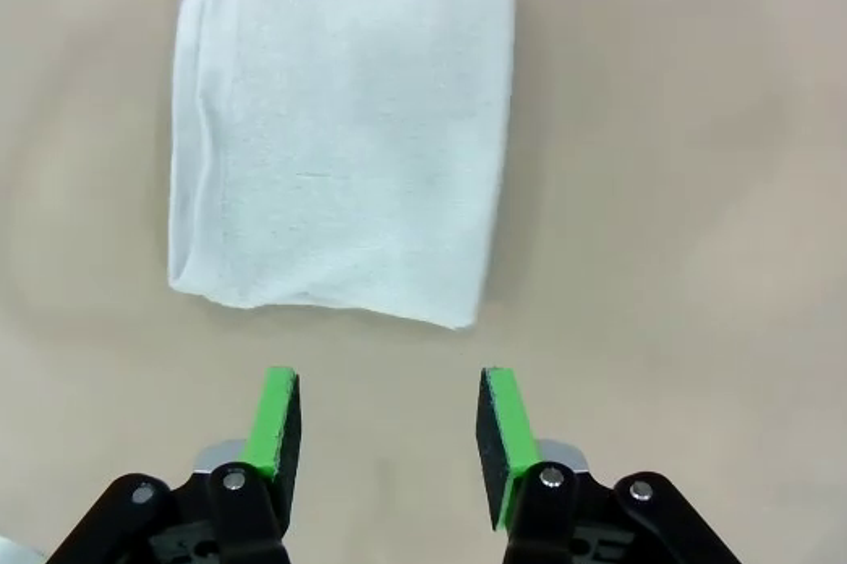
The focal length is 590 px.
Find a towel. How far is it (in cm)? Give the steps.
Pixel: (344, 83)
Opposite edges: (172, 107), (504, 140)
Span in the image = sqrt((504 - 172)**2 + (140 - 107)**2) = 334 px
True span ~ 18.2 cm
Depth = focal length * true span / span in the image = 590 * 18.2 / 334 = 32.1 cm
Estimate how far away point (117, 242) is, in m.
0.33
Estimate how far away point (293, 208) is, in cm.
31.7
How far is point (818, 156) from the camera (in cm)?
29.2
